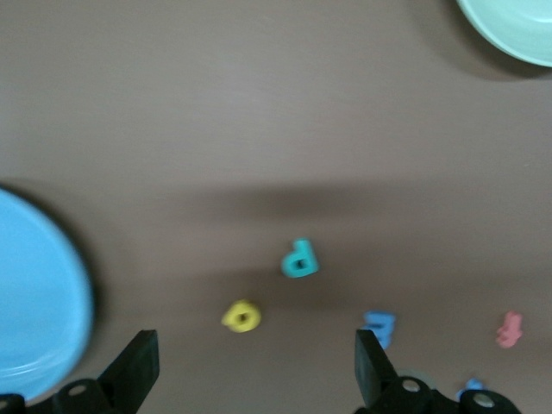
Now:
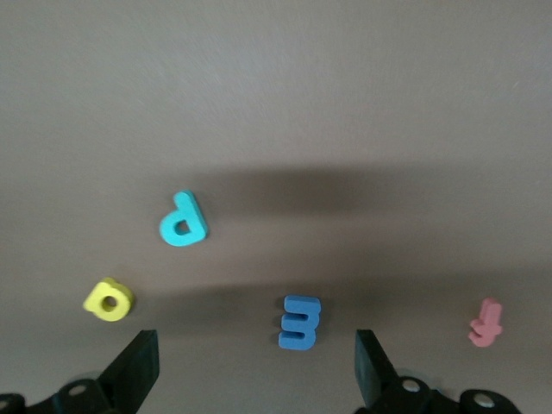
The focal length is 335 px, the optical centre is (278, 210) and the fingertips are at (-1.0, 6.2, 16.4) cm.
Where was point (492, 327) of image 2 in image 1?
[515, 332]
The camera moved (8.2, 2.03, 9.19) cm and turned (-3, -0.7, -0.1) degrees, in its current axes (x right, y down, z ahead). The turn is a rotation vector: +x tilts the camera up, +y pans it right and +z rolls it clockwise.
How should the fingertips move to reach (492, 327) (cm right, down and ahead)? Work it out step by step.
In image 1: (515, 332)
Lens distortion: small
Corrected for the turn = (515, 332) rotated by (3, 0.7, 0.1) degrees = (517, 314)
Parallax in x = 517 - 492 = 25 px
Pixels from centre = 517 - 278 = 239 px
Depth = (focal length * move right - pixels from centre * move ahead) / parallax = (335 * 8.2 - 239 * 9.19) / 25 = (2747 - 2196.41) / 25 = 550.59 / 25 = 22.0 cm
Right of the camera = (x - centre x) * depth / focal length = (492 - 278) * 22.0 / 335 = 14.1 cm
Down from the camera = (y - centre y) * depth / focal length = (327 - 210) * 22.0 / 335 = 7.7 cm
Offset = (right, down, depth) - fingertips = (14.1, 7.7, 22.0) - (-1.0, 6.2, 16.4) = (15.1, 1.5, 5.6) cm
If I closed now, would that point be between the fingertips? no
